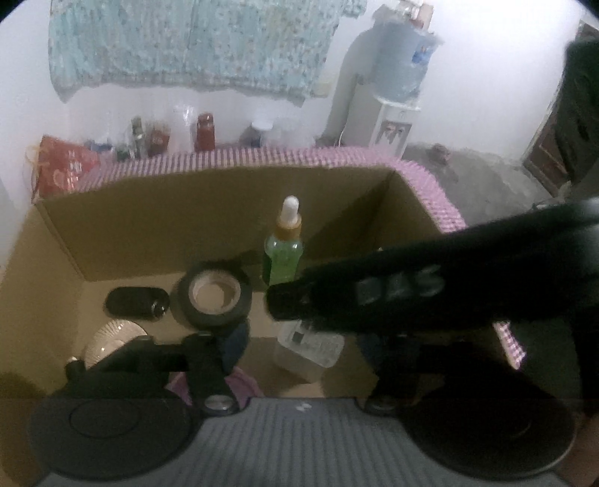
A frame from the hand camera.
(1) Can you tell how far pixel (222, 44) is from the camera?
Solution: Roughly 950 mm from the viewpoint.
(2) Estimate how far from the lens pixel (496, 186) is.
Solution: About 1586 mm from the camera.
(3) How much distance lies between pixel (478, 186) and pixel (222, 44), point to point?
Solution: Around 1723 mm.
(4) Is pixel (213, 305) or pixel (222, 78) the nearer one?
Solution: Pixel (213, 305).
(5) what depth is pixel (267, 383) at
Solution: It's 199 mm away.
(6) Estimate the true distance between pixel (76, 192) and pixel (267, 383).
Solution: That's roughly 208 mm.
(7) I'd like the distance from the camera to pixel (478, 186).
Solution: 1529 mm.
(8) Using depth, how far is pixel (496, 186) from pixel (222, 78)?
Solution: roughly 1883 mm
